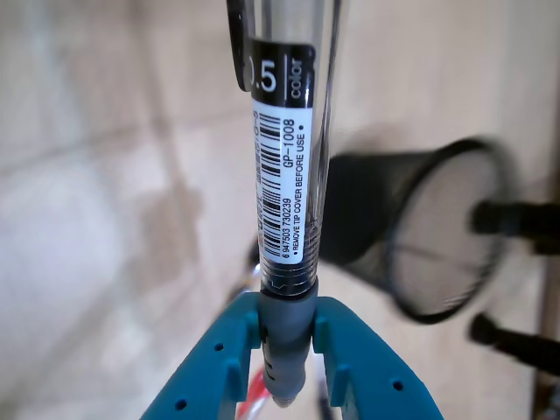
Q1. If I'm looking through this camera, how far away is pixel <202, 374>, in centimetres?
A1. 9.1 centimetres

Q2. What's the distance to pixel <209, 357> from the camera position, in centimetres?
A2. 9.8 centimetres

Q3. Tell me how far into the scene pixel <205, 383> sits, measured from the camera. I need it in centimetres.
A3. 8.8 centimetres

